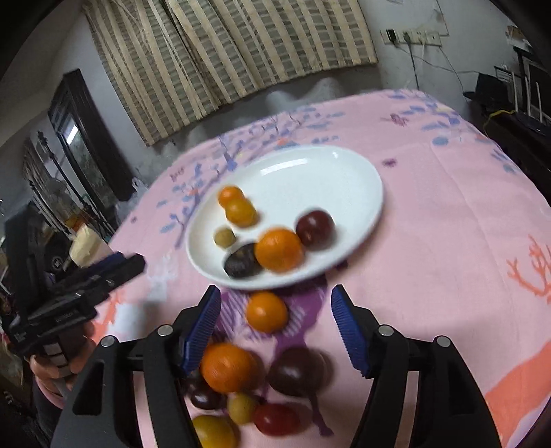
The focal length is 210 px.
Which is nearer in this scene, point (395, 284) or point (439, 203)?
point (395, 284)

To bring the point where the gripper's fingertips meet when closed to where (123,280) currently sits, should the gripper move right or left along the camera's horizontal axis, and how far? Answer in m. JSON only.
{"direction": "left", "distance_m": 0.122}

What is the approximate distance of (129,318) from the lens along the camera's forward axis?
251 mm

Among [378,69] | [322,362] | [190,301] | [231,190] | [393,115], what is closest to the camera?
[322,362]

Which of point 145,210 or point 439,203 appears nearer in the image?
point 439,203

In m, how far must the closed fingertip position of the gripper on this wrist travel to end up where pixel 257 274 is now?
0.083

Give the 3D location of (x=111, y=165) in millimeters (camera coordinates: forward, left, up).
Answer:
(1194, 1267, 533)

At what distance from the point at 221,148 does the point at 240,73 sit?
500 millimetres

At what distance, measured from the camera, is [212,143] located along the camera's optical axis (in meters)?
0.674

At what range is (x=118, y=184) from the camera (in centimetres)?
128.4

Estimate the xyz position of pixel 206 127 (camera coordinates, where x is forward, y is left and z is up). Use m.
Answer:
(1.094, 0.419, 0.634)

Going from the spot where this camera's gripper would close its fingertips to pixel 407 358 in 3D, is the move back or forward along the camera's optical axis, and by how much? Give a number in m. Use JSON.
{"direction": "back", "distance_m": 0.074}

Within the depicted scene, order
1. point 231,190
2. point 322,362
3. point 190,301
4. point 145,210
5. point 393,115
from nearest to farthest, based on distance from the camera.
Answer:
1. point 322,362
2. point 190,301
3. point 231,190
4. point 393,115
5. point 145,210

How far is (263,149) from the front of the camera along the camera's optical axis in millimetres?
456

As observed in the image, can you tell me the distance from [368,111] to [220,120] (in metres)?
0.901

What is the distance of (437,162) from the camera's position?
22.4 cm

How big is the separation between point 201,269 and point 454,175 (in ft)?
1.089

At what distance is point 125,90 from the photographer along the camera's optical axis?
84.4 centimetres

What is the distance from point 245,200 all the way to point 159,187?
450 millimetres

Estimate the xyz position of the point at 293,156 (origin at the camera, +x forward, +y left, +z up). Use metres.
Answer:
(0.335, -0.027, 0.129)

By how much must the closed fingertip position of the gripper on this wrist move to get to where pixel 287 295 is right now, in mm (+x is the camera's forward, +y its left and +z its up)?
(67, -9, -21)

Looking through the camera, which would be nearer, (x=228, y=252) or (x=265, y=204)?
(x=228, y=252)

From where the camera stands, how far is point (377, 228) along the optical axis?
0.204 meters

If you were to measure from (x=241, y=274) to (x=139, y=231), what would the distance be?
380 millimetres

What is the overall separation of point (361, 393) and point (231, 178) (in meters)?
0.344

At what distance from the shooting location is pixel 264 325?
0.160 meters

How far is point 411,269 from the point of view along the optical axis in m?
0.160
